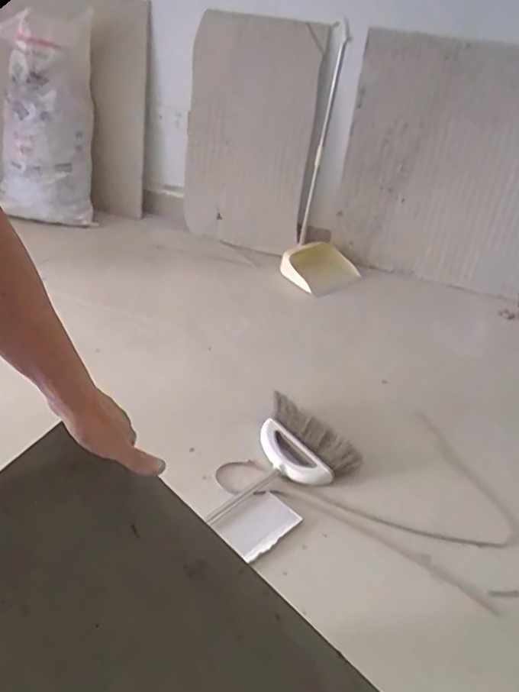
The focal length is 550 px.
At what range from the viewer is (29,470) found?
0.582 meters

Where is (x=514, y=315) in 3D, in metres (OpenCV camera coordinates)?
(0.868, -0.103, 1.891)

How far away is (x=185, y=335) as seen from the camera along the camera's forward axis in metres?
2.054

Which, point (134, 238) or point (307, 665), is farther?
point (134, 238)

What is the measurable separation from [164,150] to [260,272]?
2.135 ft

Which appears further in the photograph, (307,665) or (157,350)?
(157,350)

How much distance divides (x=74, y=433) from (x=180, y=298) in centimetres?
160.1

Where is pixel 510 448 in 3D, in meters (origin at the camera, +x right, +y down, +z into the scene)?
(0.677, 0.277, 1.496)

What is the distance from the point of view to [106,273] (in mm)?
2191

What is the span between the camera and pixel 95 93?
85.30 inches

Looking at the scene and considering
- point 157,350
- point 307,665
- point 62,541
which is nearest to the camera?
point 62,541

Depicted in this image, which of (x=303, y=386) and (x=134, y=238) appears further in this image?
(x=134, y=238)

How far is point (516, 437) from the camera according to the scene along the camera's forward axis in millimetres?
1510

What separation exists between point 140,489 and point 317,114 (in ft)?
5.268

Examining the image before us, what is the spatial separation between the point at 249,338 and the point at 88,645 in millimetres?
1476

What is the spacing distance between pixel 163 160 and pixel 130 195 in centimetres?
19.3

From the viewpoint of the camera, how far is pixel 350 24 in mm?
1746

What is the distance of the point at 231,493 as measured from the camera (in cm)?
115.1

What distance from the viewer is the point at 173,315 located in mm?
2103

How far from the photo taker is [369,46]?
69.51 inches

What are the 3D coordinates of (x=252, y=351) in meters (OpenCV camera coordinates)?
(-0.025, 0.020, 1.930)

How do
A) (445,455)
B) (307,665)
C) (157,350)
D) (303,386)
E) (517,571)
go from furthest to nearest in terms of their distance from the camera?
1. (157,350)
2. (303,386)
3. (445,455)
4. (517,571)
5. (307,665)

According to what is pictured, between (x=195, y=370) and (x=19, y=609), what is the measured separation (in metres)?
1.526
